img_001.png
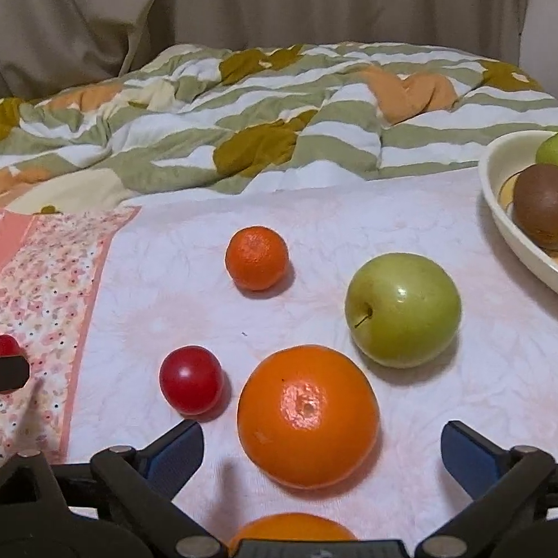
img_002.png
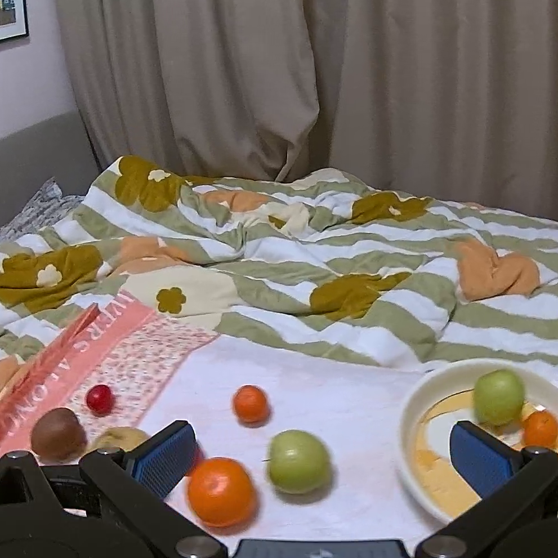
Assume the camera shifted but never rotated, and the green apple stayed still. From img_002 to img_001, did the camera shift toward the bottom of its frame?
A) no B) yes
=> B) yes
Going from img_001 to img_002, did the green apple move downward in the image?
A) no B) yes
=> B) yes
